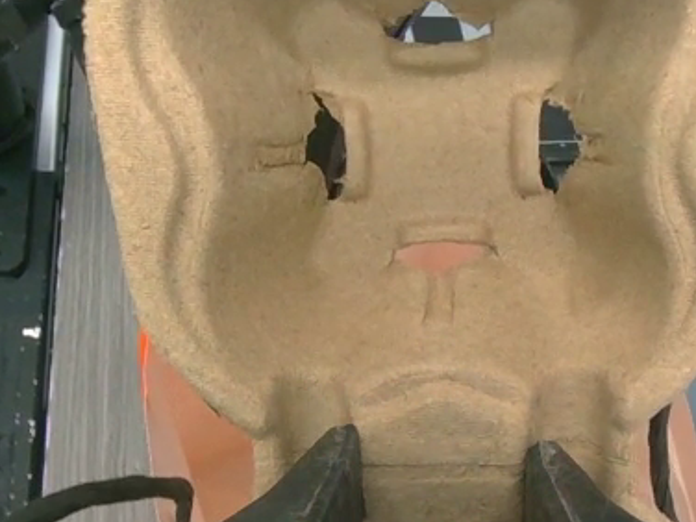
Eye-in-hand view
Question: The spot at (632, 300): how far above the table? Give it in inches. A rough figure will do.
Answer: 14 inches.

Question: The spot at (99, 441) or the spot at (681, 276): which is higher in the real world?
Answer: The spot at (681, 276).

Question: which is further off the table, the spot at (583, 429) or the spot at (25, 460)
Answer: The spot at (583, 429).

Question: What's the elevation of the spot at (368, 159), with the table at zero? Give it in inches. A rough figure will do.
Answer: 13 inches.

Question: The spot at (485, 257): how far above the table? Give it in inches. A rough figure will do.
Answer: 13 inches.

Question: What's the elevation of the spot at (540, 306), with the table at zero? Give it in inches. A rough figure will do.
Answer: 13 inches.

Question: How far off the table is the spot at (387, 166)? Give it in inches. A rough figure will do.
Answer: 13 inches.

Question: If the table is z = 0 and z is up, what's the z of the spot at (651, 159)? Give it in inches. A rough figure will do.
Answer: 15 inches.

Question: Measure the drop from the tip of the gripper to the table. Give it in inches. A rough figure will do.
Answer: 13 inches.

